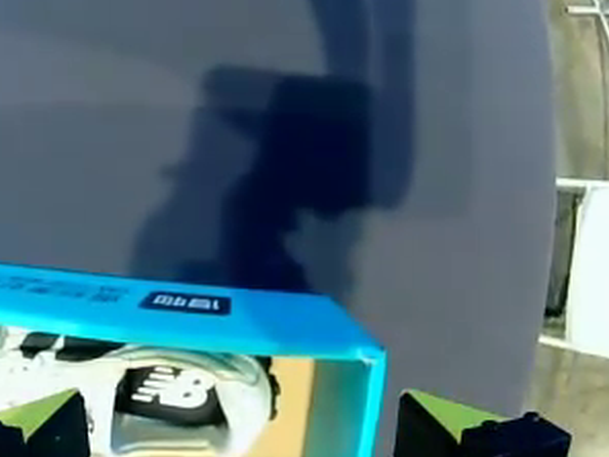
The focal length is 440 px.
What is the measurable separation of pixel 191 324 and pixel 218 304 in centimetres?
5.2

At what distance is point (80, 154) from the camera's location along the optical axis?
0.320m

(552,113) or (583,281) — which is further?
(583,281)

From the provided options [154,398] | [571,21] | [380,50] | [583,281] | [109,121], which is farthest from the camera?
[571,21]

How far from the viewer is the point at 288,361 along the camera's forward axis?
35.0 cm

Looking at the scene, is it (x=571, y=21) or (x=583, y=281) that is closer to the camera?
(x=583, y=281)

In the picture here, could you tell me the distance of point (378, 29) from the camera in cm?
35.5

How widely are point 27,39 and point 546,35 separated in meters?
0.521

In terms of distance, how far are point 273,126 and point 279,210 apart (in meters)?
0.068

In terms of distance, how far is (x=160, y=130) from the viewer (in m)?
0.330

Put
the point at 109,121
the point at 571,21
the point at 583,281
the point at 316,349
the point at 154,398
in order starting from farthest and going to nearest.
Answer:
the point at 571,21 → the point at 583,281 → the point at 109,121 → the point at 154,398 → the point at 316,349

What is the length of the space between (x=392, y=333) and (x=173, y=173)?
0.230 metres

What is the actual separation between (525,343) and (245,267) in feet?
0.962

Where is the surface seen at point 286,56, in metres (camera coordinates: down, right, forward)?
(-0.144, -0.013, 0.344)

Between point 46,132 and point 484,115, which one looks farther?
point 484,115

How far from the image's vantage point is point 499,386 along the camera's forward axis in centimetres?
39.0

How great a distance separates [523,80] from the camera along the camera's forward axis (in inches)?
15.01

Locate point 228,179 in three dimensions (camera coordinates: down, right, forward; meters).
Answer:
(-0.039, -0.060, 0.340)

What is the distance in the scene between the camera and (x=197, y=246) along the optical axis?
338 millimetres

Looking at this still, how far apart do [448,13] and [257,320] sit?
33.2 cm

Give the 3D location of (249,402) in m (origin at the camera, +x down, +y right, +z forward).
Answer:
(0.105, -0.031, 0.246)

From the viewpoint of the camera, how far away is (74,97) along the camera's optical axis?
0.317 meters

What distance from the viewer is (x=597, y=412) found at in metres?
1.350
